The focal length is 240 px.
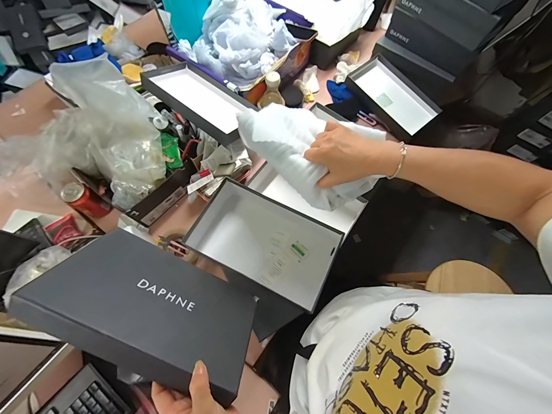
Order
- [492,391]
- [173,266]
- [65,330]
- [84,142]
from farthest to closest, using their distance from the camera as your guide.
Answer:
[84,142] > [173,266] > [65,330] > [492,391]

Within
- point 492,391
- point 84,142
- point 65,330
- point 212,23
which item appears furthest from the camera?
point 212,23

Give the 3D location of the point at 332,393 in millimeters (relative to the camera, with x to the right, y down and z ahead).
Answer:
(69, 227, 295)

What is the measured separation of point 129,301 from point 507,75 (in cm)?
157.1

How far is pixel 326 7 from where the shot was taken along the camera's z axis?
88.2cm

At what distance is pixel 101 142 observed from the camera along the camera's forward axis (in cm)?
59.0

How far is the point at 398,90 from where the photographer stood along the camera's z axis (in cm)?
85.8

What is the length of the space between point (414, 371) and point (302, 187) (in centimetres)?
29.1

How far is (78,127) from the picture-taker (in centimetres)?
59.0

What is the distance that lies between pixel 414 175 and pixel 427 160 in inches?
1.05

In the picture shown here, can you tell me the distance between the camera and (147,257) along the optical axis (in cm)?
41.6

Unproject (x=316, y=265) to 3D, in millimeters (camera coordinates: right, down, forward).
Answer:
(96, 137, 569)

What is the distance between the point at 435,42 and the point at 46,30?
2.217 meters

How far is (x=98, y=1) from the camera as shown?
1.749m

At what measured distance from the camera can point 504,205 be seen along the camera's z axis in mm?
307

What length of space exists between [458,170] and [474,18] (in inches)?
24.93

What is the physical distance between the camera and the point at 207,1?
0.735 m

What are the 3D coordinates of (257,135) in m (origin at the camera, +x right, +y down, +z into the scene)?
(-0.030, -0.116, 0.398)

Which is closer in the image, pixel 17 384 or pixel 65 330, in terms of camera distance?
pixel 65 330

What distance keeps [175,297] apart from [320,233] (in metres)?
0.350

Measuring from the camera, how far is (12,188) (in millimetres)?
590

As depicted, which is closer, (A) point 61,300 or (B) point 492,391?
(B) point 492,391

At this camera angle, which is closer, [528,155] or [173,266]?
[173,266]
